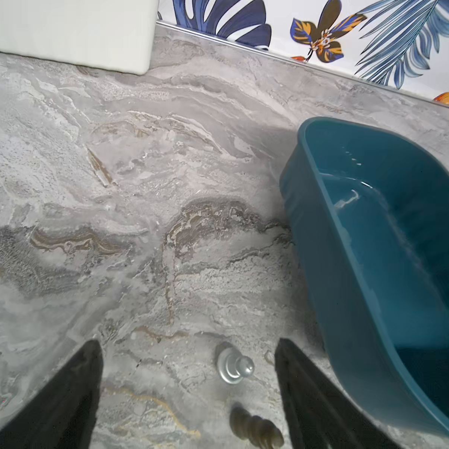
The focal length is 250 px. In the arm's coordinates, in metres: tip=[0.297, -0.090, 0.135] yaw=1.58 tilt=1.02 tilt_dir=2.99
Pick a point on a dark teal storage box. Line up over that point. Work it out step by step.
Dark teal storage box: pixel (411, 270)
Going straight down, the gripper lands at: (150, 363)
Error right in the picture ≈ 0.265 m
Error up in the picture ≈ 0.081 m
Picture right, in the arm's axes = (cos(yaw), sin(yaw)) = (cos(1.58), sin(1.58)) = (-0.009, 1.000)
Picture up, in the arm's axes = (-sin(yaw), cos(yaw)) = (-1.000, -0.009)
Move = error right * picture right + error up * picture up = 0.265 * (-0.009, 1.000) + 0.081 * (-1.000, -0.009) = (-0.083, 0.264) m
Goal = tip + move = (0.297, -0.090) + (-0.083, 0.264) = (0.214, 0.174) m
Distance to move = sqrt((-0.083)^2 + 0.264^2) = 0.277 m
Lined up already (within 0.02 m)? 0.277 >= 0.02, so no
